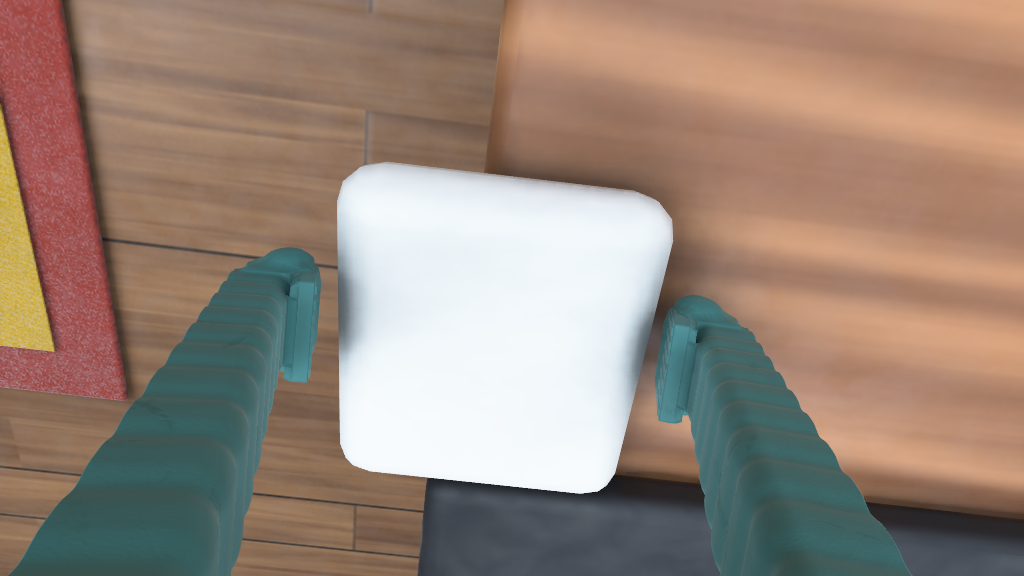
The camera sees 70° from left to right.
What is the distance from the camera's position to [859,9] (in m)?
0.260

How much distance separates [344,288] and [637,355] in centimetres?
12.0

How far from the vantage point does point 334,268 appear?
1.162m

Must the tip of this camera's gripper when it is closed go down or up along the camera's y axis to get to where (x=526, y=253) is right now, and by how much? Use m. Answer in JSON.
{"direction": "up", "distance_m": 0.030}

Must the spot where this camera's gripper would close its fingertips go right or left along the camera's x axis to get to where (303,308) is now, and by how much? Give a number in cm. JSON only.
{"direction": "left", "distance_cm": 6.6}

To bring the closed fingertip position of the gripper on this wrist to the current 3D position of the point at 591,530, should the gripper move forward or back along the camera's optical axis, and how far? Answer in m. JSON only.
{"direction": "forward", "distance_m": 0.051}

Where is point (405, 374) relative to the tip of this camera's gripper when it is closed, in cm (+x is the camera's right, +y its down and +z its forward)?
(-3.5, 1.8, -0.3)

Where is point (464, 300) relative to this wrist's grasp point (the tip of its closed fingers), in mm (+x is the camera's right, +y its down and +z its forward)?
(-10, -13, -22)

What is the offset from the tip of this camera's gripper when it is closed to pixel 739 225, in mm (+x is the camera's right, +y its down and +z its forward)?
(102, -43, 0)

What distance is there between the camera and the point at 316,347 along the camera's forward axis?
123.8 cm

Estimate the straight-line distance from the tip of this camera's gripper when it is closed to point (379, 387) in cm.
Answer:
5.2

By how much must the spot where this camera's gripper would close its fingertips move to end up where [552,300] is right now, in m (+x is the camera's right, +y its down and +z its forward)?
(0.024, -0.013, -0.023)

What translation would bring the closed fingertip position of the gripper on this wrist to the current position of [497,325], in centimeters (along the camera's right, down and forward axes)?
(0.3, -0.3, -1.6)

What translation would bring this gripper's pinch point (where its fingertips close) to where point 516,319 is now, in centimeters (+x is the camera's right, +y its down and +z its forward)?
(1.0, -0.5, -1.8)

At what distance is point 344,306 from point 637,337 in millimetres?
116

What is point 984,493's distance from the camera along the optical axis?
37.4 cm

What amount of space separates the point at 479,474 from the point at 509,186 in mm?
134

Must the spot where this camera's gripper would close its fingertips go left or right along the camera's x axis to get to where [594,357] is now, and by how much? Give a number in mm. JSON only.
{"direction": "right", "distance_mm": 41}

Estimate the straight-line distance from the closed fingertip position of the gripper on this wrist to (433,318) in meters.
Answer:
0.028

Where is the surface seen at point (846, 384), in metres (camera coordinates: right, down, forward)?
(0.156, 0.045, 0.342)
